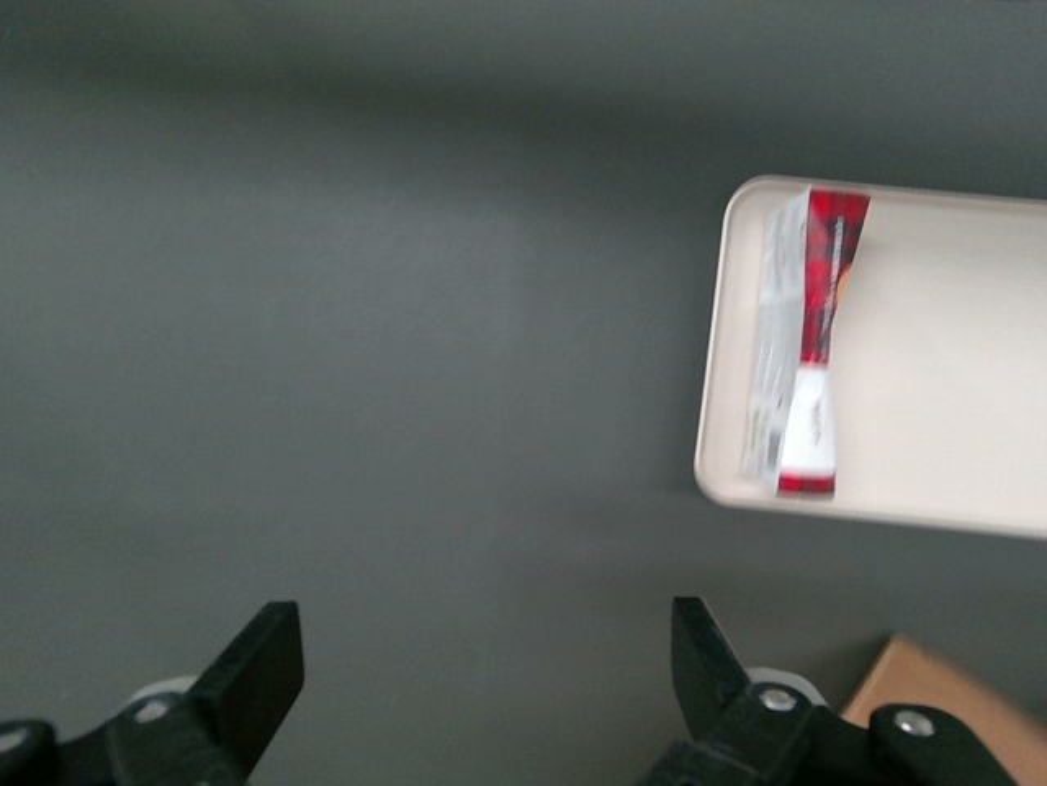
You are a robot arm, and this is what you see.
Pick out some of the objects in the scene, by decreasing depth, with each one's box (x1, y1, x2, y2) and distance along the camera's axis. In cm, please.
beige tray: [695, 177, 1047, 537], 52.5 cm
brown cardboard box: [843, 635, 1047, 786], 52.1 cm

